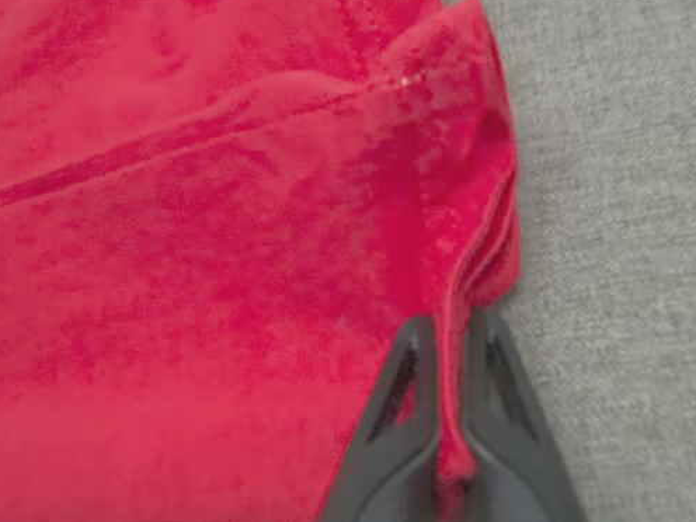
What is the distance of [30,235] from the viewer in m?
0.135

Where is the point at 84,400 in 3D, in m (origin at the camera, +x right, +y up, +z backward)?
(-0.044, -0.023, -0.122)

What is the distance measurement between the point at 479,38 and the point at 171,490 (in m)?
0.082

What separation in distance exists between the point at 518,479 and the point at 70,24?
171 millimetres

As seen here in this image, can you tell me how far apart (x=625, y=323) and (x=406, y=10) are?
0.227ft

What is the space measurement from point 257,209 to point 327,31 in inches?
1.70

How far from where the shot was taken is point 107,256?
0.419 feet

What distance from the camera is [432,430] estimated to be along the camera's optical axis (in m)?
0.078

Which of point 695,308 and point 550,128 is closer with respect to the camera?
point 695,308

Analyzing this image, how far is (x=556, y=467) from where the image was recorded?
7.0 centimetres

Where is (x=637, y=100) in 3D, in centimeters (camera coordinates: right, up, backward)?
(5.0, 2.8, -11.6)

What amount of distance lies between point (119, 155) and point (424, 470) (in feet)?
0.281

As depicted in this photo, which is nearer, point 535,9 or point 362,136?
point 362,136

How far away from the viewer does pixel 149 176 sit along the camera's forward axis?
124mm

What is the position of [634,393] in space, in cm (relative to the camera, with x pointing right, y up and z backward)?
(3.9, -1.8, -8.9)

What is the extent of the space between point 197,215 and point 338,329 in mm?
31

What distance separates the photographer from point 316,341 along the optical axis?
111mm

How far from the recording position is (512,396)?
82 millimetres

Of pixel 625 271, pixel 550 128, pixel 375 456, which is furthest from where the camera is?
pixel 550 128

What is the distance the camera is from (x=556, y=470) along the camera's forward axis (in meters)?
0.069

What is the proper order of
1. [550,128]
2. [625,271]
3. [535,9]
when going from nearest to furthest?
[625,271], [550,128], [535,9]

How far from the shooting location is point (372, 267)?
109mm

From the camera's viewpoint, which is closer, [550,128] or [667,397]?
[667,397]
